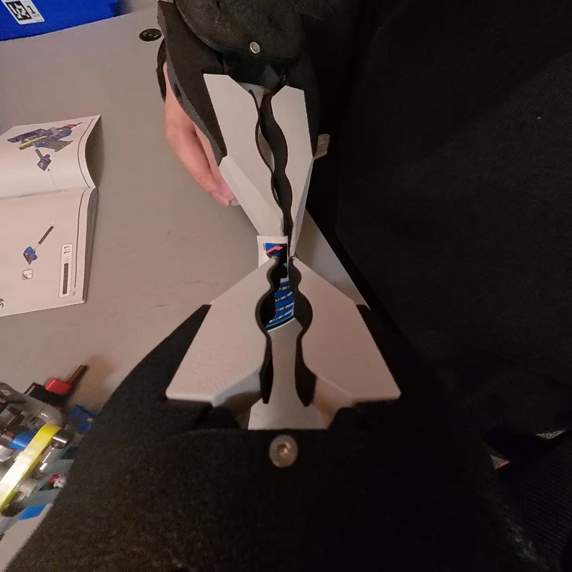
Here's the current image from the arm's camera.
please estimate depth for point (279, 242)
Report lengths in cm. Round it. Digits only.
15
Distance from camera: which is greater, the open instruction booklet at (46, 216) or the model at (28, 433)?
open instruction booklet
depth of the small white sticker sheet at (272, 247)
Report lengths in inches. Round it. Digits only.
6
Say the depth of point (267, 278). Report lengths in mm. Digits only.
114
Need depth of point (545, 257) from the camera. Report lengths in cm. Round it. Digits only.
12
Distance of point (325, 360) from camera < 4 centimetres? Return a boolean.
False
